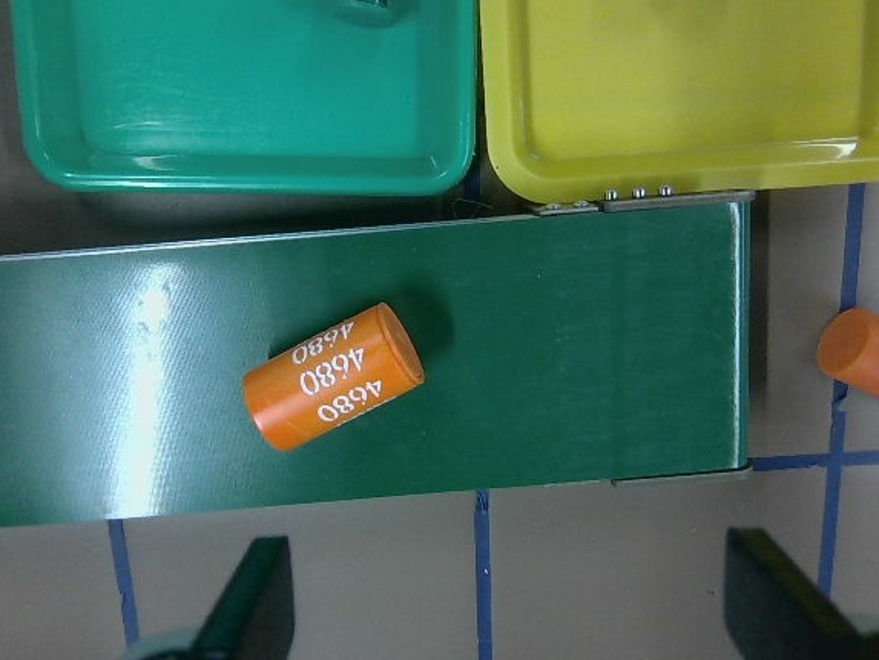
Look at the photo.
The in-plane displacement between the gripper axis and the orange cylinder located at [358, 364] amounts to 2 inches to the left and 0 inches up.
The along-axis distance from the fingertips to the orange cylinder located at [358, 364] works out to 8 inches.
